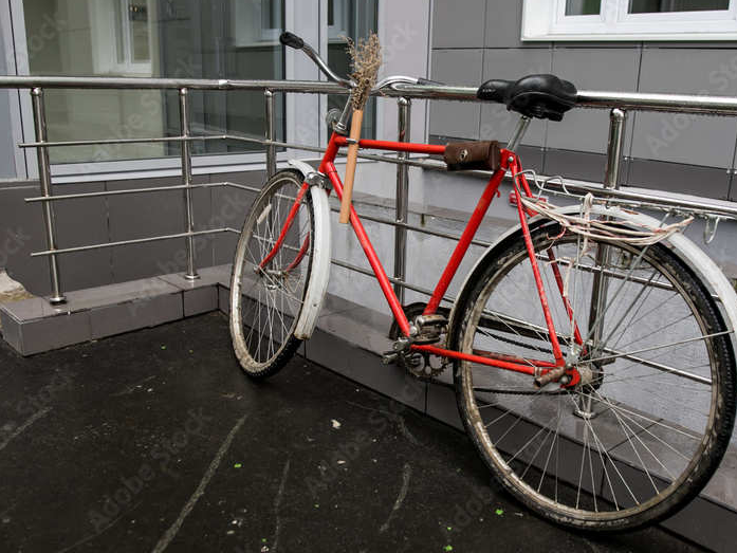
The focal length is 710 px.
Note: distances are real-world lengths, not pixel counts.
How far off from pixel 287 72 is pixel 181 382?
351 centimetres

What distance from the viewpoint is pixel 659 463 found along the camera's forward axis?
1967 mm

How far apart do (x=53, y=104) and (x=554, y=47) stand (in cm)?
338

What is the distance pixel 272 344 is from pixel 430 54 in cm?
368

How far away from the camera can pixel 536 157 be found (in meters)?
5.30

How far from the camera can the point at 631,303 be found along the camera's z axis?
1822mm

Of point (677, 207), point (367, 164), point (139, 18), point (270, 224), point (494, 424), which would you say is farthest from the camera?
point (367, 164)

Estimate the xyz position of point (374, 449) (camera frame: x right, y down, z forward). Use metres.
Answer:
(0.02, 0.59, 2.39)

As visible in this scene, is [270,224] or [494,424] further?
[270,224]

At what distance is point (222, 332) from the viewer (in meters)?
3.47

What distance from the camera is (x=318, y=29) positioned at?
5872 millimetres

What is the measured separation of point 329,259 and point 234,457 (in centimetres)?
75

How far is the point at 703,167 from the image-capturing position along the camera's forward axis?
172 inches

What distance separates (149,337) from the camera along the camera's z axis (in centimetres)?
340

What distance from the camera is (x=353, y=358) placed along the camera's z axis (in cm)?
293

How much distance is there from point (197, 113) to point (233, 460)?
3704mm

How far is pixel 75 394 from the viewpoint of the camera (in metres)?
2.80

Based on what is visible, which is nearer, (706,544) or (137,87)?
(706,544)

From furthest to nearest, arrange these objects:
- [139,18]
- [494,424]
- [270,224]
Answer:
[139,18]
[270,224]
[494,424]

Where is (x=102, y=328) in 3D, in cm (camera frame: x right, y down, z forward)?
(-124, 24, 339)

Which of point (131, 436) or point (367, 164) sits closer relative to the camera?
point (131, 436)

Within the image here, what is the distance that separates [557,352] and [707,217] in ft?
1.74

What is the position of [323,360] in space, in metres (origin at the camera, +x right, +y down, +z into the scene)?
(-0.19, 0.36, 3.09)
